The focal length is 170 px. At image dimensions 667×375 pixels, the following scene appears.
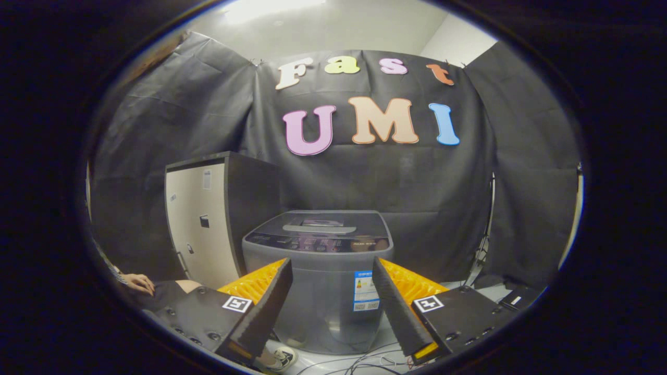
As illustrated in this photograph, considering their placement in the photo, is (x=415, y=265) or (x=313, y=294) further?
(x=415, y=265)

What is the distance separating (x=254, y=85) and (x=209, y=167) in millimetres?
909

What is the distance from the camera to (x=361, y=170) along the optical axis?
80.0 cm

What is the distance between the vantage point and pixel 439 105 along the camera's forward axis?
70.7 cm

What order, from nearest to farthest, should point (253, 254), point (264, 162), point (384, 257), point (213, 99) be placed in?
point (384, 257)
point (253, 254)
point (264, 162)
point (213, 99)

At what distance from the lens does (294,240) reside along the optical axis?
39.2cm

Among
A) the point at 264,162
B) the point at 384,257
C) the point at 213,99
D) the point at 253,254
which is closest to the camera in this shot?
the point at 384,257

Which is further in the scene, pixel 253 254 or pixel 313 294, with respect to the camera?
pixel 253 254

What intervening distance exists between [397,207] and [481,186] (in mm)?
559

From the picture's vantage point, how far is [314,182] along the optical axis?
846 mm

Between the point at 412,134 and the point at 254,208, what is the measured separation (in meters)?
0.782

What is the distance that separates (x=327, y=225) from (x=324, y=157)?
0.458 m

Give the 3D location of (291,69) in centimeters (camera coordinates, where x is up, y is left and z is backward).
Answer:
(95.0, 30.8, -80.1)

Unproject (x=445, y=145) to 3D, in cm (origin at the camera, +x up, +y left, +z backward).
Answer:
(29.3, -56.6, -73.0)

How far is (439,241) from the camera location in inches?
30.64

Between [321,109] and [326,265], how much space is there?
0.805 meters

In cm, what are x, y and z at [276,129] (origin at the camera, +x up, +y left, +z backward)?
(42.0, 34.4, -85.6)

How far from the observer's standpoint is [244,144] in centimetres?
84.8

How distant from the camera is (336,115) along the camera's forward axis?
30.37 inches

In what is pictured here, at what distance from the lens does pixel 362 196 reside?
813 millimetres

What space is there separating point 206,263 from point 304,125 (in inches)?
32.54

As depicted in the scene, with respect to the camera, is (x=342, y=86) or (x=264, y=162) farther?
(x=342, y=86)

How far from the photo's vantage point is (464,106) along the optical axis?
0.682m
